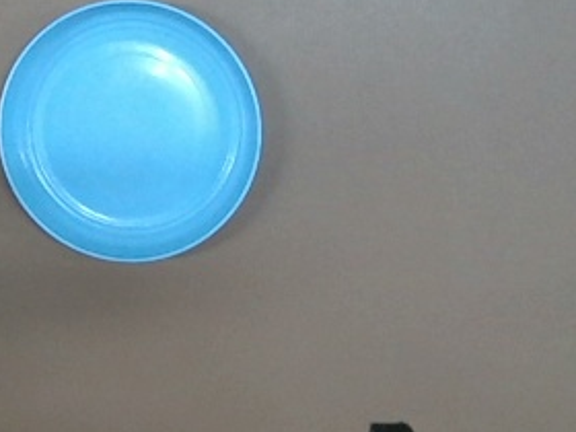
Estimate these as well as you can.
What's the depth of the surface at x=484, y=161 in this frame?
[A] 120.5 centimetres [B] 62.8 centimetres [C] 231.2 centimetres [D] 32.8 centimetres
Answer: [B] 62.8 centimetres
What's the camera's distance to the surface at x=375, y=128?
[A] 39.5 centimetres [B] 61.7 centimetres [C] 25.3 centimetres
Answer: [B] 61.7 centimetres
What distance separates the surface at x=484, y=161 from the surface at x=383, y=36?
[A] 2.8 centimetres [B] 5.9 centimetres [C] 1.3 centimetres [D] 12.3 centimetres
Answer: [D] 12.3 centimetres
